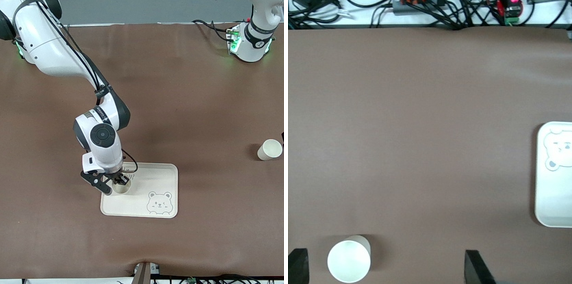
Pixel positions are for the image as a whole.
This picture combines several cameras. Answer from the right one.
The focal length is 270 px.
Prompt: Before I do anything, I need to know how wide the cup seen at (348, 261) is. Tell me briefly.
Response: 7.9cm

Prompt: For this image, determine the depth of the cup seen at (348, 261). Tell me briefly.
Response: 48.1cm, roughly.

